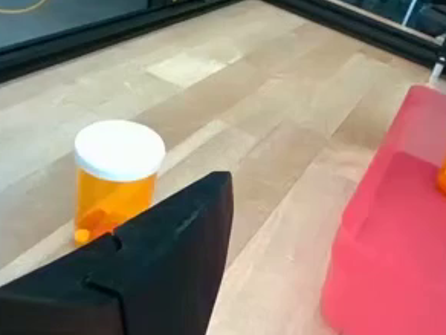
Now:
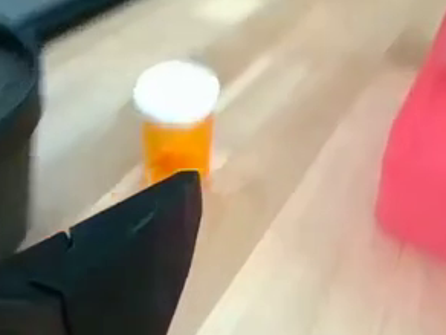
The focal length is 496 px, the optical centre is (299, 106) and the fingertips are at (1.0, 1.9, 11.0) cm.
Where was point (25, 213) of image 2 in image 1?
out of view
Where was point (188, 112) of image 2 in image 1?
[130, 171]
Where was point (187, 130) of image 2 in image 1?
[126, 190]
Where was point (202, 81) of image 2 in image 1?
[149, 140]
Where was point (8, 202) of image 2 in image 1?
out of view
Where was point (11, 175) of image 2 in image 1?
out of view
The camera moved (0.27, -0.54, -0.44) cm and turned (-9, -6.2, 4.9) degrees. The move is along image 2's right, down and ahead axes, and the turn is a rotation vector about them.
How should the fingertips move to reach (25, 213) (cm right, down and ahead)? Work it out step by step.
In image 1: out of view, so can't triangulate
Estimated depth ≈ 24.4 cm
Right of the camera = (x − centre x) × depth ÷ focal length = (25 − 299) × 24.4 ÷ 496 = -13.5 cm
Down from the camera = (y − centre y) × depth ÷ focal length = (213 − 106) × 24.4 ÷ 496 = 5.3 cm
From the fingertips = (right, down, depth) − fingertips = (-13.5, 5.3, 24.4) − (1.0, 1.9, 11.0) = (-14.5, 3.4, 13.4) cm
Is that point where the fingertips would close? no
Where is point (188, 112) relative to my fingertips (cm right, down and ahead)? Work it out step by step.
In image 1: (130, 171)
Lens distortion: small
With the camera's turn undone = (130, 171) rotated by (9, 6.2, -4.9) degrees = (192, 103)
Shift in y = 103 − 112 = -9 px, too small to triangulate
Estimated depth ≈ 25.7 cm
Right of the camera = (x − centre x) × depth ÷ focal length = (188 − 299) × 25.7 ÷ 496 = -5.8 cm
Down from the camera = (y − centre y) × depth ÷ focal length = (112 − 106) × 25.7 ÷ 496 = 0.3 cm
From the fingertips = (right, down, depth) − fingertips = (-5.8, 0.3, 25.7) − (1.0, 1.9, 11.0) = (-6.8, -1.6, 14.7) cm
Is that point where the fingertips would close? no
